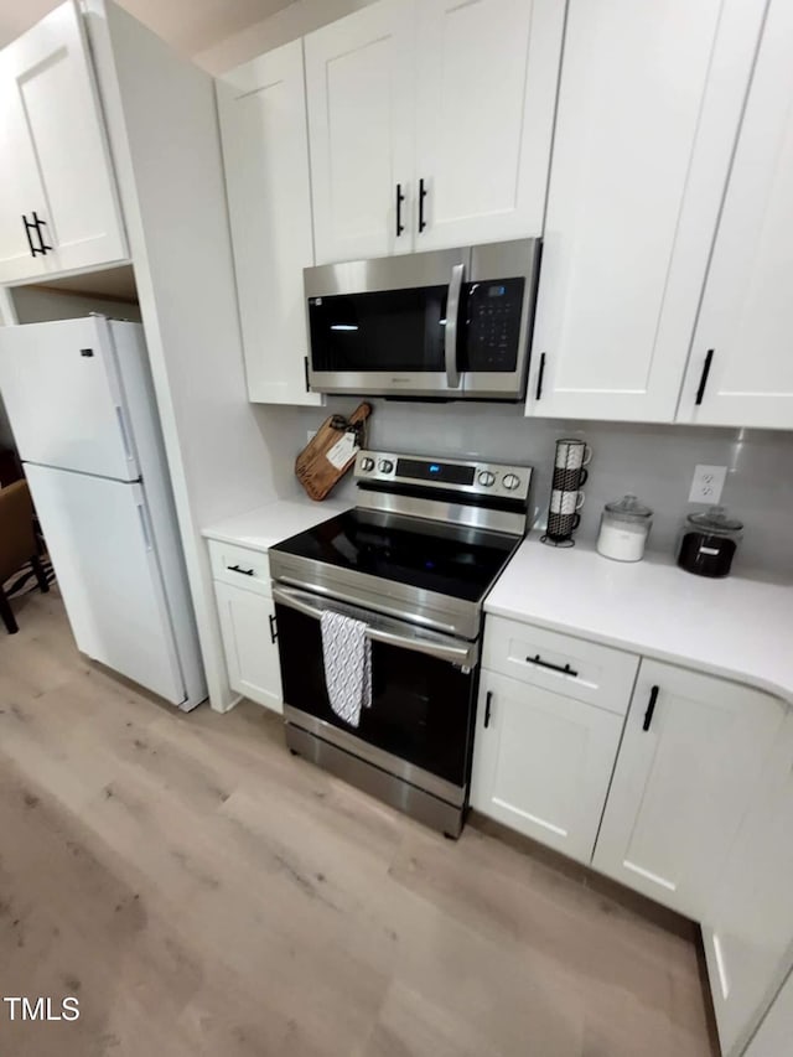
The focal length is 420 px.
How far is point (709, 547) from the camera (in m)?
1.26
